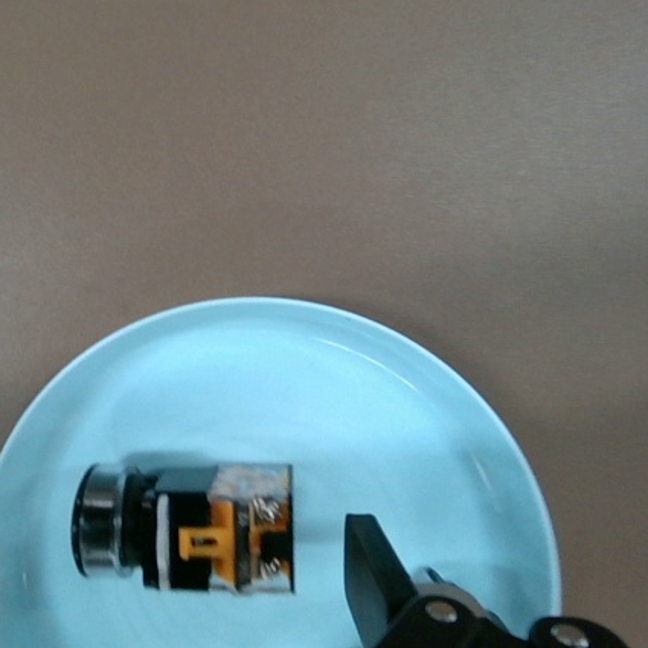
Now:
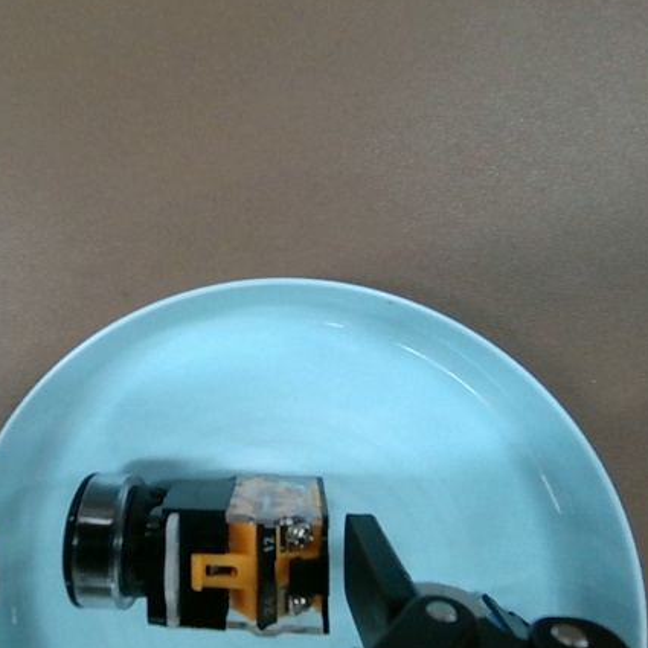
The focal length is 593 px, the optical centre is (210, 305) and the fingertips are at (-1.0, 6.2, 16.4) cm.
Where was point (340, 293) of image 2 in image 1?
[310, 311]
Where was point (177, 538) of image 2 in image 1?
[167, 516]
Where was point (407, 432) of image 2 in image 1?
[366, 428]
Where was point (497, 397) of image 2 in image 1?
[443, 401]
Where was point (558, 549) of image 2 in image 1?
[491, 529]
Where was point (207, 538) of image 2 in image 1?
[192, 515]
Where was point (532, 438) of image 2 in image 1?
[471, 436]
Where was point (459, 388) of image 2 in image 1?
[411, 392]
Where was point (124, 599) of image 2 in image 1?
[123, 569]
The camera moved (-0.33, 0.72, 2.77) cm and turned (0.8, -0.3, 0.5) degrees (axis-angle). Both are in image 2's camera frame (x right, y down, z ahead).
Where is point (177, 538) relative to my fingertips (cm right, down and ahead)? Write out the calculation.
Match in image 1: (167, 516)
Lens distortion: small
Without the rotation = (167, 516) rotated by (-0.8, 0.3, -0.5) degrees = (172, 526)
Parallax in y = 526 - 538 = -12 px
Pixels from centre = 526 - 305 = 221 px
Depth = (focal length * move down - pixels from centre * move ahead) / parallax = (593 * 0.72 - 221 * 2.77) / (-12) = (426.96 - 612.17) / (-12) = -185.21 / (-12) = 15.4 cm
Right of the camera = (x - centre x) * depth / focal length = (177 - 210) * 15.4 / 593 = -0.9 cm
Down from the camera = (y - centre y) * depth / focal length = (538 - 305) * 15.4 / 593 = 6.1 cm
From the fingertips = (right, down, depth) - fingertips = (-0.9, 6.1, 15.4) - (-1.0, 6.2, 16.4) = (0.1, -0.1, -1.0) cm
Between the fingers? yes
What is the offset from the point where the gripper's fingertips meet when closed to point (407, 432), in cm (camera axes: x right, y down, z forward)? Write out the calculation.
Match in image 1: (366, 428)
Lens distortion: small
Without the rotation = (366, 428) rotated by (-0.8, 0.3, -0.5) degrees = (371, 435)
Parallax in x = 371 - 407 = -36 px
Pixels from centre = 371 - 210 = 161 px
Depth = (focal length * move right - pixels from centre * move ahead) / parallax = (593 * (-0.33) - 161 * 2.77) / (-36) = (-195.69 - 445.97) / (-36) = -641.66 / (-36) = 17.8 cm
Right of the camera = (x - centre x) * depth / focal length = (407 - 210) * 17.8 / 593 = 5.9 cm
Down from the camera = (y - centre y) * depth / focal length = (432 - 305) * 17.8 / 593 = 3.8 cm
From the fingertips = (right, down, depth) - fingertips = (5.9, 3.8, 17.8) - (-1.0, 6.2, 16.4) = (6.9, -2.4, 1.4) cm
Between the fingers? no
